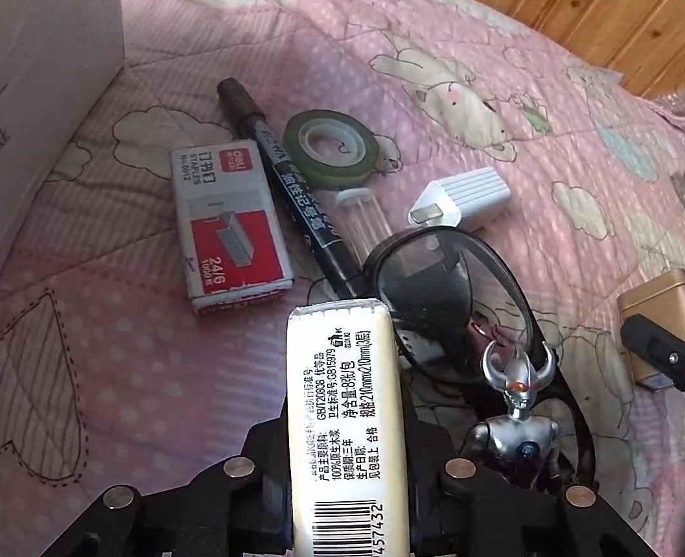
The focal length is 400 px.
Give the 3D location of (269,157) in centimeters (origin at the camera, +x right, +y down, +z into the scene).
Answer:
(-3.2, -5.2, 16.7)

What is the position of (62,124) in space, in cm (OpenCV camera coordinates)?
(-12.7, -7.1, 13.9)

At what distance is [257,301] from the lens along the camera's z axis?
0.143m

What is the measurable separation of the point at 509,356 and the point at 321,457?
8.0cm

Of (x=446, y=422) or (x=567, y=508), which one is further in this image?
(x=446, y=422)

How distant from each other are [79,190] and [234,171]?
0.238 ft

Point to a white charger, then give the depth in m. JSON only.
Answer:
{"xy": [461, 196], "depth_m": 0.165}

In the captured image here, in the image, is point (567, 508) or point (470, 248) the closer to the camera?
point (567, 508)

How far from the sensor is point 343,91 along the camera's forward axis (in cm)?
21.7

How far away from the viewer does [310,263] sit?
16.1cm

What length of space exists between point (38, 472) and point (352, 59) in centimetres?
27.3

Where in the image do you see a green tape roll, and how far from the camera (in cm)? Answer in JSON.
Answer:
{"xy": [328, 144], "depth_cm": 18.7}

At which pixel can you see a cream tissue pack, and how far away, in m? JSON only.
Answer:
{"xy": [348, 442], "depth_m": 0.073}

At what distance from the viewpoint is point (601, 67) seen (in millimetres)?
435

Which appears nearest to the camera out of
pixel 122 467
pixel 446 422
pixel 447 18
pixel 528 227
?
pixel 122 467

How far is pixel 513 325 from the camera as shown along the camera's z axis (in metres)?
0.176

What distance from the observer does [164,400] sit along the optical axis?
0.122 meters

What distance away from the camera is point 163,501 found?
71 mm

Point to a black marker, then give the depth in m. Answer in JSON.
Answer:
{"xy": [286, 183], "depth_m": 0.162}

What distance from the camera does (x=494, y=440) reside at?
112 millimetres

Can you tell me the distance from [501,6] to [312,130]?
400 millimetres
